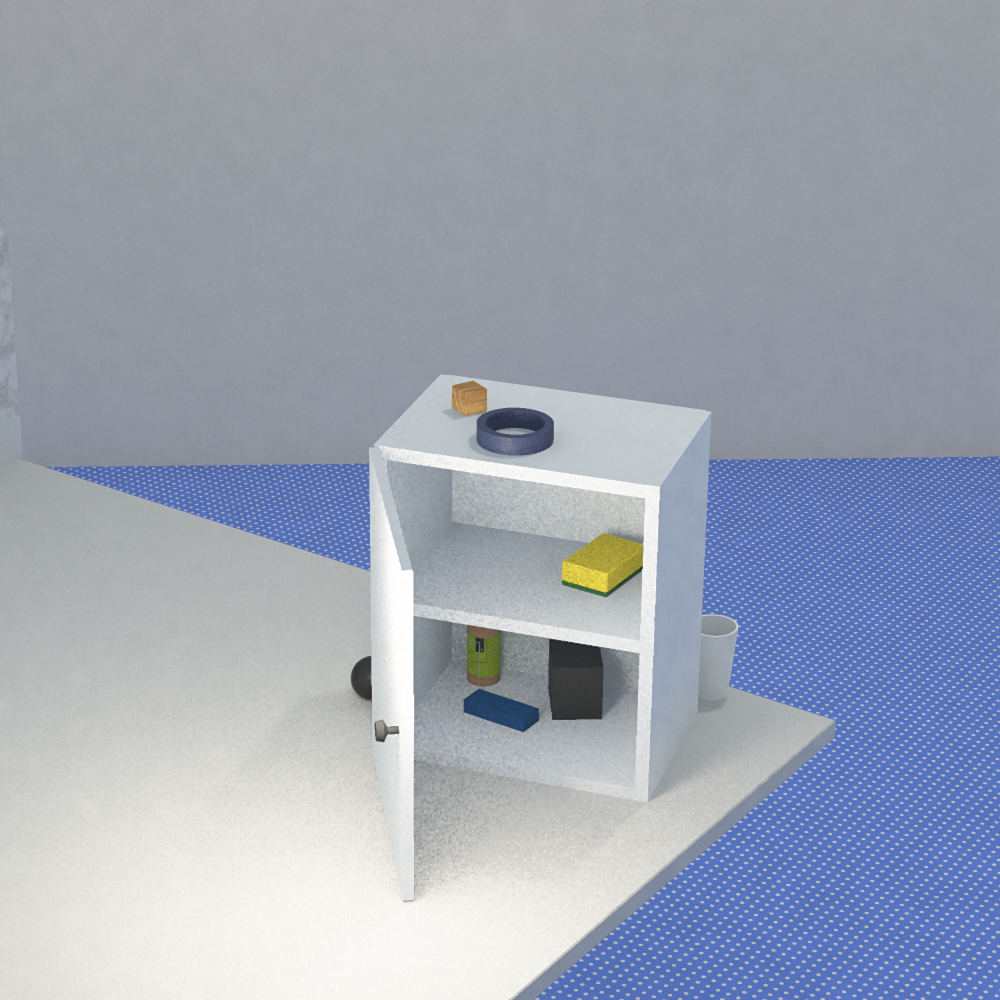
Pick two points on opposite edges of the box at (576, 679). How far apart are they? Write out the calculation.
Physical span: about 7.3 cm
Edge pixels: (548, 678), (602, 680)
Span in the image = sqrt((602 - 548)^2 + (680 - 678)^2) = 54 px
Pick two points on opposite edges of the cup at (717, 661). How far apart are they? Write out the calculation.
Physical span: about 11.7 cm
Edge pixels: (716, 699), (720, 615)
Span in the image = sqrt((720 - 716)^2 + (699 - 615)^2) = 84 px
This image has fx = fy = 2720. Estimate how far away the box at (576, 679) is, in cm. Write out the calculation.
Depth = focal length * physical span / span in the image = 2720 * 7.3 / 54 = 367.7 cm
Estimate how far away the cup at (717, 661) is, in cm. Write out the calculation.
Depth = focal length * physical span / span in the image = 2720 * 11.7 / 84 = 378.9 cm
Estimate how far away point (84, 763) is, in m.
3.62
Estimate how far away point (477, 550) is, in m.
3.68
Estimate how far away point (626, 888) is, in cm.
335.7
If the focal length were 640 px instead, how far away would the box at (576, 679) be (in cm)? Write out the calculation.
Depth = focal length * physical span / span in the image = 640 * 7.3 / 54 = 86.5 cm
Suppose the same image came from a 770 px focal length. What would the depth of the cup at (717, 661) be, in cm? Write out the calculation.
Depth = focal length * physical span / span in the image = 770 * 11.7 / 84 = 107.2 cm
